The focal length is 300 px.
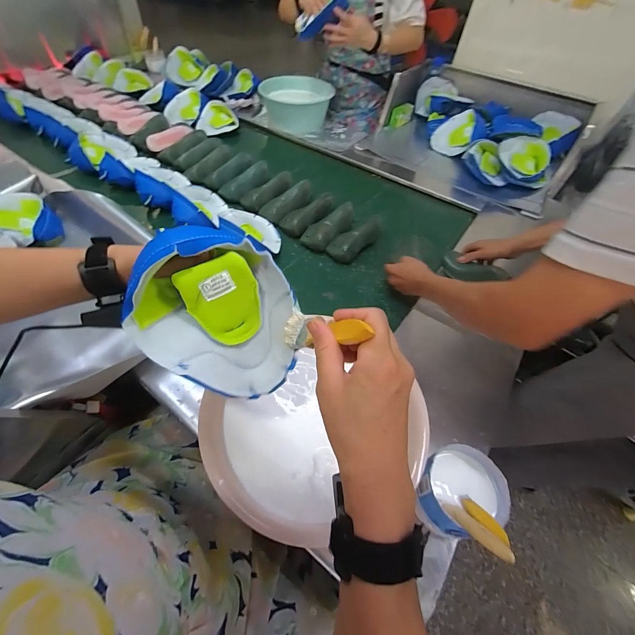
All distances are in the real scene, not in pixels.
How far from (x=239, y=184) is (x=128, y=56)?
1.52 meters

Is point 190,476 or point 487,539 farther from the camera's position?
point 190,476

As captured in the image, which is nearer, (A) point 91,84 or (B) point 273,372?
(B) point 273,372

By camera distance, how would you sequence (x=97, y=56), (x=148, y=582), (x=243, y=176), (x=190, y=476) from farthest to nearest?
(x=97, y=56) → (x=243, y=176) → (x=190, y=476) → (x=148, y=582)

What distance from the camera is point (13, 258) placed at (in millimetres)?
297

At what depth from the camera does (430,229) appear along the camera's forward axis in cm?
96.2

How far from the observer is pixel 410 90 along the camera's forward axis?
4.396 ft

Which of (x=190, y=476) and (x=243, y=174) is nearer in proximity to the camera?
(x=190, y=476)

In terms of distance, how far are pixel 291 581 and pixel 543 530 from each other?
111.0cm

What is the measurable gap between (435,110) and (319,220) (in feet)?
2.87

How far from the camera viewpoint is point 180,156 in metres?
1.03

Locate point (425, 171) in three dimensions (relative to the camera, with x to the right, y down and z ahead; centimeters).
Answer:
(41.8, -57.5, 118.5)

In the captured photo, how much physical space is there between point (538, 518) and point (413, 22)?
1.88 m

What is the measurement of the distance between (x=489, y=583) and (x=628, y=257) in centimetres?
122.0

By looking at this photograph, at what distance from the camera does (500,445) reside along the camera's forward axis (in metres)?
0.66

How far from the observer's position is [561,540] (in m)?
1.09

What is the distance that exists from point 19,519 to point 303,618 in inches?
16.01

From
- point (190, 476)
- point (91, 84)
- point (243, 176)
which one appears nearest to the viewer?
point (190, 476)

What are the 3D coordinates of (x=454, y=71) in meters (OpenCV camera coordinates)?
(0.610, -1.105, 1.349)

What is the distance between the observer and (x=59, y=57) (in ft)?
4.88

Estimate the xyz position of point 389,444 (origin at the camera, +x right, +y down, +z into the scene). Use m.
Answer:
(0.049, 0.087, 0.211)

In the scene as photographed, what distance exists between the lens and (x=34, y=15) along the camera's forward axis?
131.9 centimetres

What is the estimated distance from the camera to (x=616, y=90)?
1.14 metres
